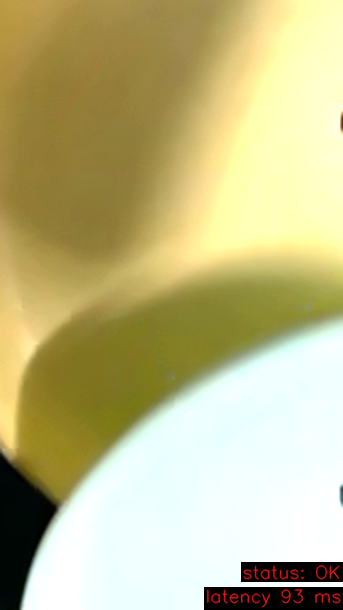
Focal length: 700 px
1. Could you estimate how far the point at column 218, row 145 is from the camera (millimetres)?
roughly 183 millimetres
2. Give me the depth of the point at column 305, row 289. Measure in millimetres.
roughly 190 millimetres
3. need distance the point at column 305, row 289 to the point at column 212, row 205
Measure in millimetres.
roughly 34 millimetres
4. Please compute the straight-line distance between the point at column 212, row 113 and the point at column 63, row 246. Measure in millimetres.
roughly 51 millimetres
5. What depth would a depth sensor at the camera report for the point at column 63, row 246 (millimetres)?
roughly 178 millimetres
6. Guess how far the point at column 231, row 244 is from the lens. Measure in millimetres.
roughly 187 millimetres
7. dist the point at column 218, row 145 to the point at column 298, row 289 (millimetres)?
roughly 44 millimetres
